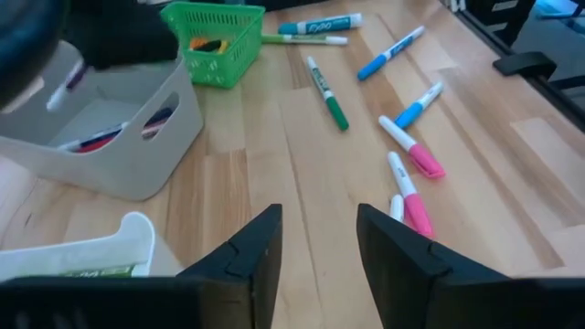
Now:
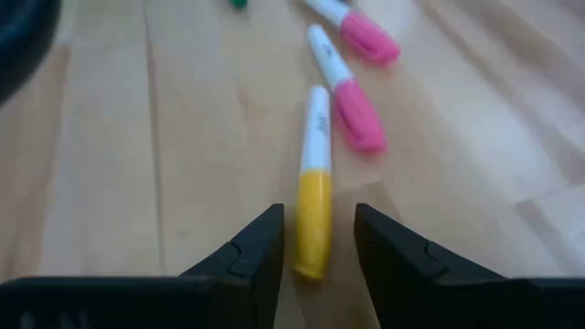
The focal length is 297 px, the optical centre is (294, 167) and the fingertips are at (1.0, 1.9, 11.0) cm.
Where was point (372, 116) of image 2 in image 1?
[427, 220]
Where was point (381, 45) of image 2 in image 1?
[434, 169]
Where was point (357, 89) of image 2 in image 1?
[420, 201]
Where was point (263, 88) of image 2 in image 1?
[362, 190]
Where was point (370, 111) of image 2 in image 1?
[428, 216]
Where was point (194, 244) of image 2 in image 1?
[334, 280]
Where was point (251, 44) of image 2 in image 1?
[352, 158]
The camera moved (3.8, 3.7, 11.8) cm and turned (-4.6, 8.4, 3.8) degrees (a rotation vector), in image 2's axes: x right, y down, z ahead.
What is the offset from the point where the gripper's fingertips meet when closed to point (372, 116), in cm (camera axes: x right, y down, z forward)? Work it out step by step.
In image 1: (427, 220)
Lens distortion: small
With the camera's turn undone = (427, 220) rotated by (4.6, -8.4, -3.8) degrees = (379, 187)
Parallax in y = 187 − 116 = 71 px
Pixels from centre = 187 − 167 = 20 px
Depth = (focal length × move down − pixels from centre × move ahead) / parallax = (297 × 3.7 − 20 × 11.8) / 71 = (1098.9 − 236) / 71 = 862.9 / 71 = 12.2 cm
Right of the camera = (x − centre x) × depth / focal length = (372 − 294) × 12.2 / 297 = 3.2 cm
Down from the camera = (y − centre y) × depth / focal length = (116 − 167) × 12.2 / 297 = -2.1 cm
From the fingertips = (right, down, depth) − fingertips = (3.2, -2.1, 12.2) − (1.0, 1.9, 11.0) = (2.2, -4.0, 1.2) cm
If I closed now, would that point be between the fingertips? no
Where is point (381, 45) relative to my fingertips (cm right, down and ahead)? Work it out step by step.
In image 1: (434, 169)
Lens distortion: small
With the camera's turn undone = (434, 169) rotated by (4.6, -8.4, -3.8) degrees = (383, 138)
Parallax in y = 138 − 45 = 93 px
Pixels from centre = 138 − 167 = -29 px
Depth = (focal length × move down − pixels from centre × move ahead) / parallax = (297 × 3.7 − (-29) × 11.8) / 93 = (1098.9 − (-342.2)) / 93 = 1441.1 / 93 = 15.5 cm
Right of the camera = (x − centre x) × depth / focal length = (381 − 294) × 15.5 / 297 = 4.5 cm
Down from the camera = (y − centre y) × depth / focal length = (45 − 167) × 15.5 / 297 = -6.4 cm
From the fingertips = (right, down, depth) − fingertips = (4.5, -6.4, 15.5) − (1.0, 1.9, 11.0) = (3.5, -8.3, 4.5) cm
If I closed now, would that point be between the fingertips? no
